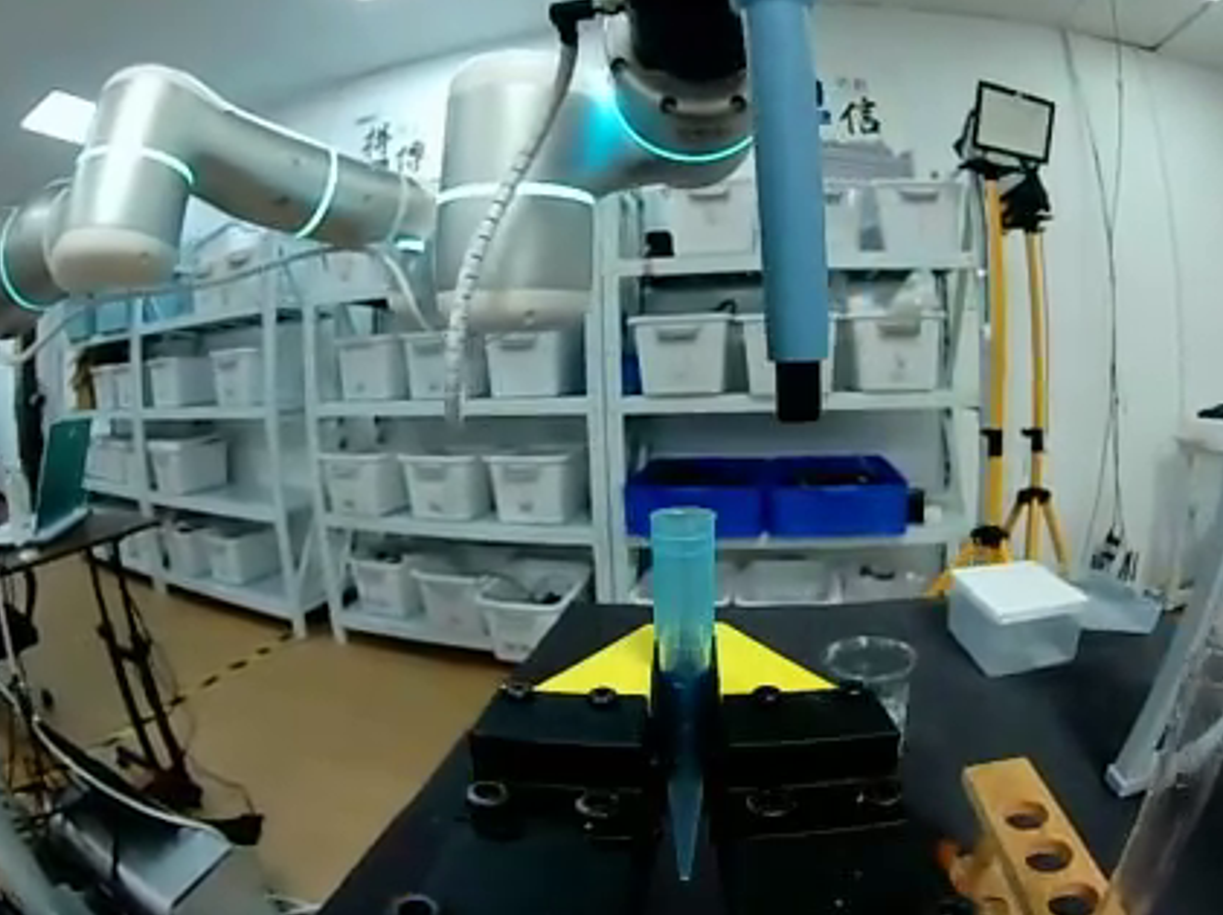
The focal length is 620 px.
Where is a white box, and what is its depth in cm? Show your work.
Position in the image: (681, 347)
Endpoints: (637, 354), (724, 354)
Size in pixels = 724 − 637 = 87 px
Physical size ≈ 25.5 cm
Depth = focal length × physical size / size in pixels = 620 × 25.5 / 87 = 181.7 cm
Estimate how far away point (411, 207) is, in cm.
61.2
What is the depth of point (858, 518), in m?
1.717
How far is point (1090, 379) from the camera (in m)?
2.168
